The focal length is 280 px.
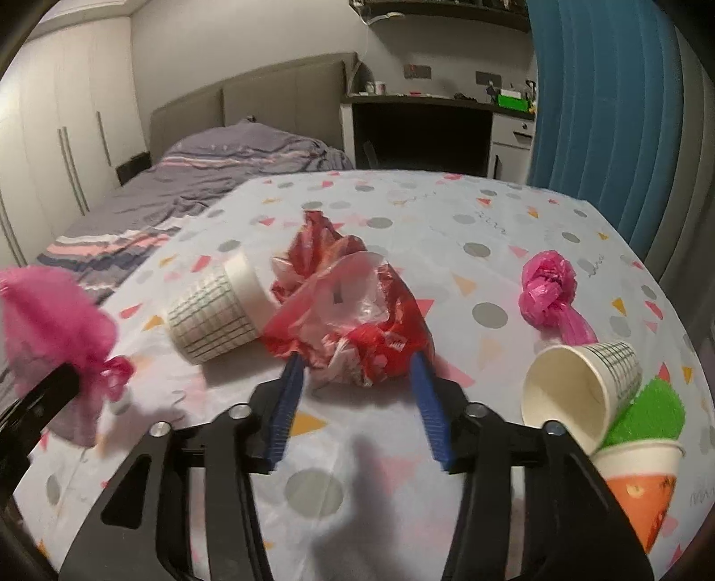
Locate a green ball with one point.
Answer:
[648,416]

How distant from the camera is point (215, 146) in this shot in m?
1.311

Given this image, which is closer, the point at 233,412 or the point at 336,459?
the point at 233,412

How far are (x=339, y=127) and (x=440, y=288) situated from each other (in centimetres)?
145.0

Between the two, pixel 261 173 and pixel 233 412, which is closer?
pixel 233 412

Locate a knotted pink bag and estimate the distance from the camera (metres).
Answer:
[550,291], 0.175 metres

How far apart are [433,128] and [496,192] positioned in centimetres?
107.4

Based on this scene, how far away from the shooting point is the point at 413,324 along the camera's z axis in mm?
151

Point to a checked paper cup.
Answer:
(215,313)

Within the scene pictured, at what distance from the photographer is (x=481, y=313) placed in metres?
0.216

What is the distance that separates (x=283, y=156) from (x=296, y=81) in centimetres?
61.8

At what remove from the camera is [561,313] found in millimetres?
172

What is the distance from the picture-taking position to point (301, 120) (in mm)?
1373

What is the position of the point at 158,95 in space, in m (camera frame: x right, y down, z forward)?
(-1.774, -1.765, 1.509)

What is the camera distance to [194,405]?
0.535 ft

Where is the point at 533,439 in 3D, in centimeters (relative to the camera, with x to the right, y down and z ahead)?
(5.5, 4.6, 6.3)

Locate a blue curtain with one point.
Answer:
(603, 112)

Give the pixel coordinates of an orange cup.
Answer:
[644, 483]

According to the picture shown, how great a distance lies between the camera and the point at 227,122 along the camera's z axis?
1.482m

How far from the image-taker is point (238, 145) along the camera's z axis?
4.300ft

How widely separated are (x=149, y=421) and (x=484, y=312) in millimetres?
285

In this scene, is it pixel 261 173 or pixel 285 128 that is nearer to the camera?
pixel 261 173
